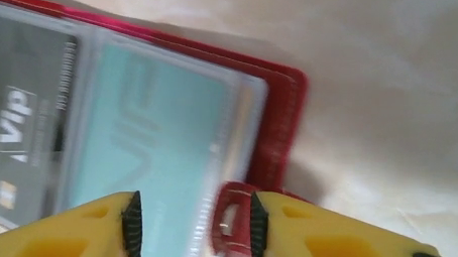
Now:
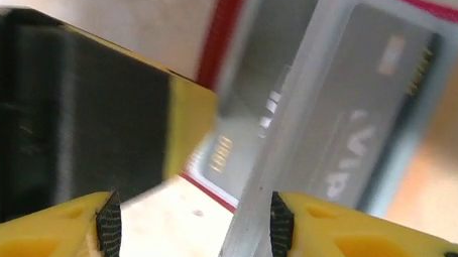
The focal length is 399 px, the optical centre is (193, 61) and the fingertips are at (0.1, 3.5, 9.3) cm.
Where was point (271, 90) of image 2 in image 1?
[1, 109]
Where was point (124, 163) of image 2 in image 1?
out of view
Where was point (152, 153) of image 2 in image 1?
out of view
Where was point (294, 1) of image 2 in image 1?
[6, 29]
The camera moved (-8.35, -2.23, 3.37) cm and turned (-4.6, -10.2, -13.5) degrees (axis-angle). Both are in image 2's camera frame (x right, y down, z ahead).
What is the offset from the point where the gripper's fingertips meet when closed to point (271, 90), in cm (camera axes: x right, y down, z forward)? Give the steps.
In image 1: (1, 109)
Lens distortion: small
With the camera's turn undone = (1, 109) rotated by (4.6, 10.2, 13.5) degrees = (80, 40)
Parallax in x = 80 - 271 = -191 px
Pixels from centre = 80 - 193 = -113 px
Depth = (focal length · move right - pixels from centre · move ahead) / parallax = (399 · (-8.35) - (-113) · 3.37) / (-191) = (-3331.65 - (-380.81)) / (-191) = -2950.84 / (-191) = 15.4 cm
Right of the camera = (x - centre x) · depth / focal length = (271 - 193) · 15.4 / 399 = 3.0 cm
Down from the camera = (y - centre y) · depth / focal length = (90 - 61) · 15.4 / 399 = 1.1 cm
From the fingertips = (right, down, depth) - fingertips = (3.0, 1.1, 15.4) - (0.1, 3.5, 9.3) = (2.9, -2.4, 6.1) cm
Between the fingers? no
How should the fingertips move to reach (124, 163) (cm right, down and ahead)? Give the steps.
In image 1: out of view, so can't triangulate
Depth by eye ≈ 12.0 cm
Right of the camera = (x - centre x) · depth / focal length = (124 - 193) · 12.0 / 399 = -2.1 cm
Down from the camera = (y - centre y) · depth / focal length = (163 - 61) · 12.0 / 399 = 3.1 cm
From the fingertips = (right, down, depth) - fingertips = (-2.1, 3.1, 12.0) - (0.1, 3.5, 9.3) = (-2.2, -0.4, 2.7) cm
Between the fingers? no
